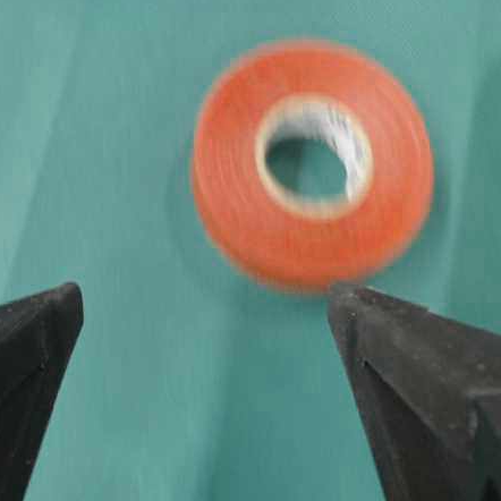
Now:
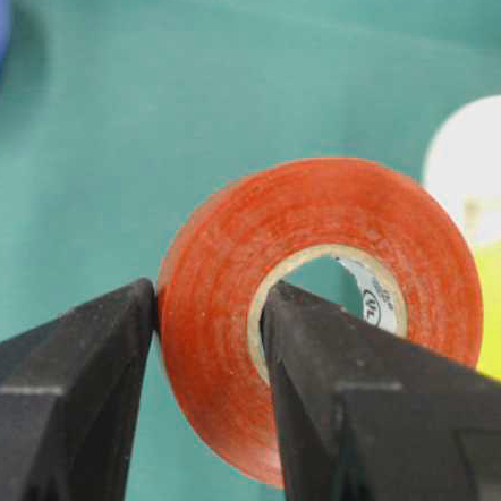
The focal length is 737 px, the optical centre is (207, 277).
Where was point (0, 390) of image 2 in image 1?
on the gripper
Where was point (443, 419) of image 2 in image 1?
on the gripper
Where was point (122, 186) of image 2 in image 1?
[272, 19]
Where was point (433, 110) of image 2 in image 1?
out of view
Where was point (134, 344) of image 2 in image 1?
on the gripper
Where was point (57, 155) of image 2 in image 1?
out of view
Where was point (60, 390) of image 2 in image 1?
on the gripper
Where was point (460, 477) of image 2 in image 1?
on the gripper
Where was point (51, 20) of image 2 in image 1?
out of view
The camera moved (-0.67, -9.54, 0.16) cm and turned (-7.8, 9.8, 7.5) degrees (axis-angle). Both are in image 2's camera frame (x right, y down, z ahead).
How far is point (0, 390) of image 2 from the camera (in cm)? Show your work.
Same point in image 1: it moves with the camera, so can't triangulate
Depth ≈ 9.0 cm
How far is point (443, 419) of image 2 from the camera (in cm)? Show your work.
Same point in image 1: it moves with the camera, so can't triangulate
Depth ≈ 8.2 cm
